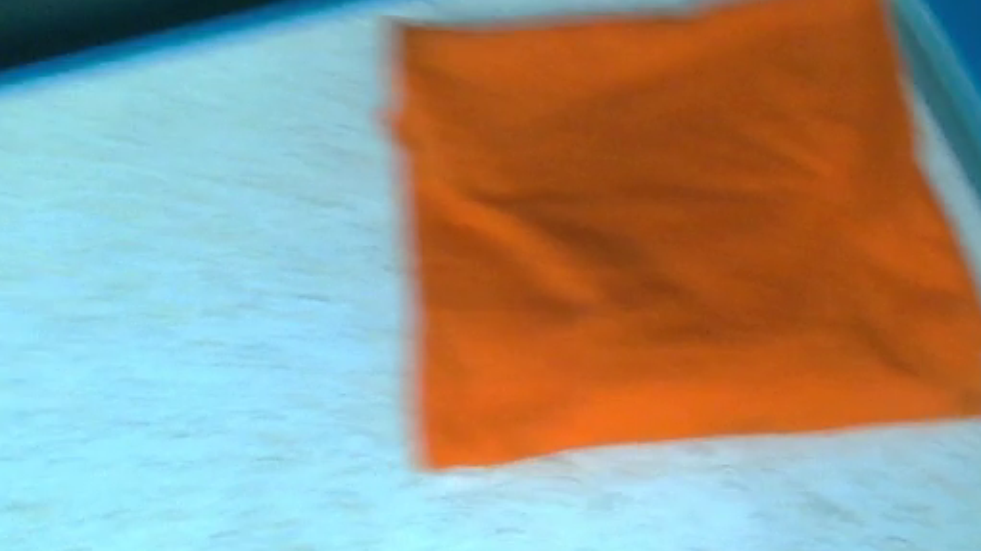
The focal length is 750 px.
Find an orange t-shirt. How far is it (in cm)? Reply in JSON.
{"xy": [682, 221], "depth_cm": 31.1}
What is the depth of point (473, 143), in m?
0.33
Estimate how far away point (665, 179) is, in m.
0.32
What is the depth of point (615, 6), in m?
0.39
